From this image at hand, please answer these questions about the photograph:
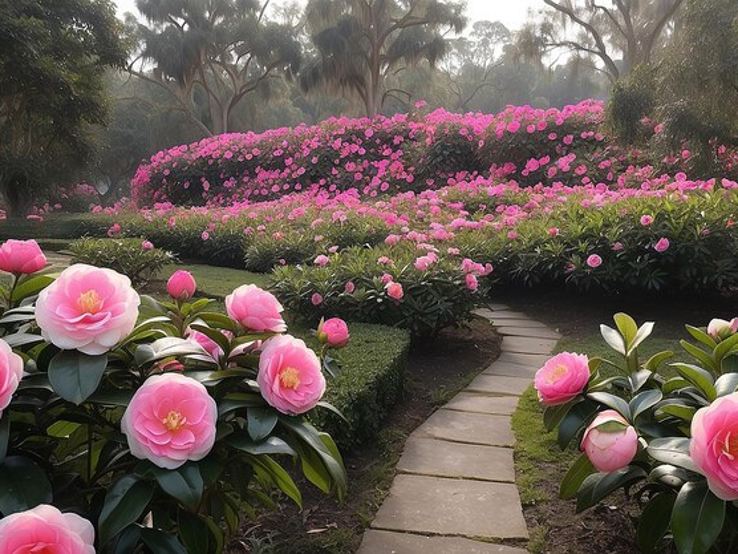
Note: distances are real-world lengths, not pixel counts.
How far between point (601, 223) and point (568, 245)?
294mm

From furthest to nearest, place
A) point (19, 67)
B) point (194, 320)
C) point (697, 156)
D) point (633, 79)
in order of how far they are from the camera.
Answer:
point (19, 67) > point (633, 79) > point (697, 156) > point (194, 320)

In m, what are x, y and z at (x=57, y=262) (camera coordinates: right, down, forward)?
(-3.09, -0.14, 6.20)

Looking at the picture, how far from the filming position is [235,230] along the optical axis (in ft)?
23.4

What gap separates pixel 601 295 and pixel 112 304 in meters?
4.43

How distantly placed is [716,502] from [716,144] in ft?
17.4

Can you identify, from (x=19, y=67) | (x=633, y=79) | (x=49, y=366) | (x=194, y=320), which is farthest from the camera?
(x=19, y=67)

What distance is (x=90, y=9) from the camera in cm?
1209

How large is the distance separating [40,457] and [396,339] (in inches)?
82.6

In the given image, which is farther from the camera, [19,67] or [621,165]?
[19,67]

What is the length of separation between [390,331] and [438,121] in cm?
808

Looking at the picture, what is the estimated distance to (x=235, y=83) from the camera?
2352 centimetres

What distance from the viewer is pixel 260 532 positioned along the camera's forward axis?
5.92 feet

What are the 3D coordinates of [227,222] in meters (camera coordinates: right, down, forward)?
(-1.68, -0.64, 7.42)

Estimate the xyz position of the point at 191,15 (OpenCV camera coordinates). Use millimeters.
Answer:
(-6466, -9541, 22829)

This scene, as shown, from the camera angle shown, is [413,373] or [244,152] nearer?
[413,373]

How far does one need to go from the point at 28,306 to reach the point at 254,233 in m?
5.64

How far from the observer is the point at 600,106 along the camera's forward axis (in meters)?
9.53

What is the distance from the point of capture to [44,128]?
1318 cm

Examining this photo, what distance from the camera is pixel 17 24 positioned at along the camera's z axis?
956 cm

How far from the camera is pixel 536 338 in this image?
4168 mm

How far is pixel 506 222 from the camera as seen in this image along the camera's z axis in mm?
5508

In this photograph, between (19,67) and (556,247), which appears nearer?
(556,247)
